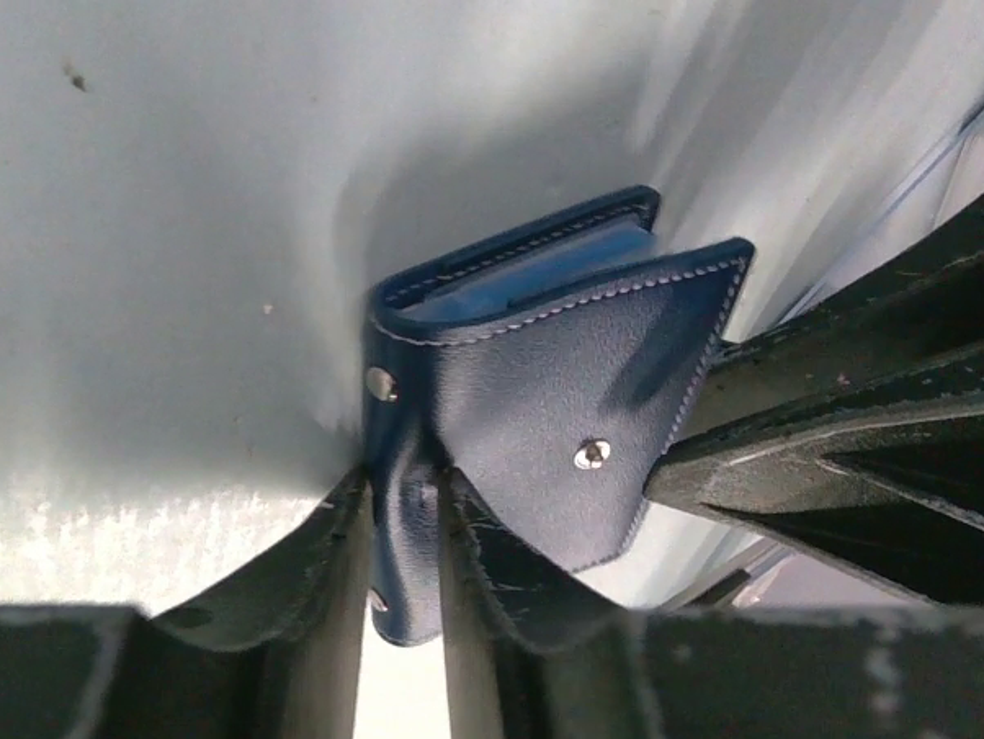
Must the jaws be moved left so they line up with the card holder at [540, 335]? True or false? False
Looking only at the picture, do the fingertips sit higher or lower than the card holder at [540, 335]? Lower
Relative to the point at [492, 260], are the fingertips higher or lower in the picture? Lower
